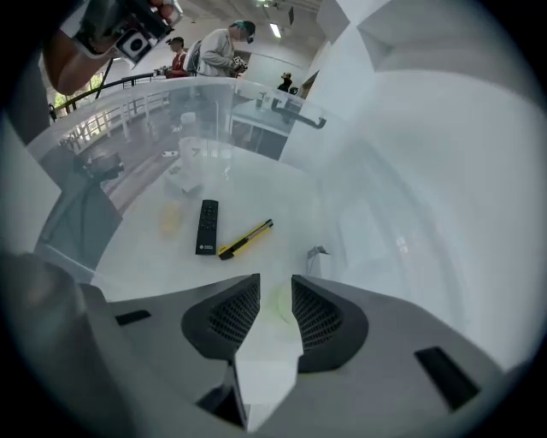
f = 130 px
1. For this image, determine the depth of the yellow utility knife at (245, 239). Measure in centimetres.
~30.5 centimetres
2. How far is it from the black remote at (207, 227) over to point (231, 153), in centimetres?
~35.4 centimetres
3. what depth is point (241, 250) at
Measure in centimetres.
~29.2 centimetres
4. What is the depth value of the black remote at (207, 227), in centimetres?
~28.1 centimetres
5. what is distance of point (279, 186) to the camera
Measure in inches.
~18.7 inches
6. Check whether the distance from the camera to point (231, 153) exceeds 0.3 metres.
yes
